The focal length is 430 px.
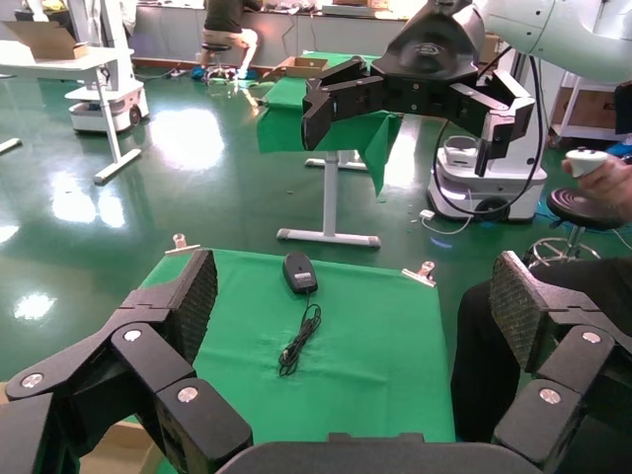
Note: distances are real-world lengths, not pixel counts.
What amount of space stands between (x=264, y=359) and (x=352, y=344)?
0.493 feet

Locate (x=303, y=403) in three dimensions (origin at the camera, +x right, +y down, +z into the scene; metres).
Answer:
(-0.018, 0.246, 0.631)

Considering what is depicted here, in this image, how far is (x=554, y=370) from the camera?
8.9cm

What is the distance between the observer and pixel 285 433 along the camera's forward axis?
590 millimetres

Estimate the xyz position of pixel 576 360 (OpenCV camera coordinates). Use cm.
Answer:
(5.7, 2.7, 9.2)

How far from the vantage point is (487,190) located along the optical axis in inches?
88.54

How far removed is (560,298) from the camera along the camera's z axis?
0.122 metres

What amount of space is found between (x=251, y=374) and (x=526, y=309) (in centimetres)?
60.1

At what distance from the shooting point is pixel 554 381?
0.281 feet

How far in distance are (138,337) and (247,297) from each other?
723mm

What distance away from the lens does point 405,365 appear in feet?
2.278

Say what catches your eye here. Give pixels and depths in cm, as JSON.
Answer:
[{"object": "black mouse", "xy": [300, 273], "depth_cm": 84.4}]

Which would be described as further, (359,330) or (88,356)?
(359,330)

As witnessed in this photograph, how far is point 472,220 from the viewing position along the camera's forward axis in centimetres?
228.5

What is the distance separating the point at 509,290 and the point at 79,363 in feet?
0.409

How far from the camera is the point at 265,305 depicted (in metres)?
0.797

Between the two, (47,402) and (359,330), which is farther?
(359,330)

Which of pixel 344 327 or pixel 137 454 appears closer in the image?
pixel 137 454
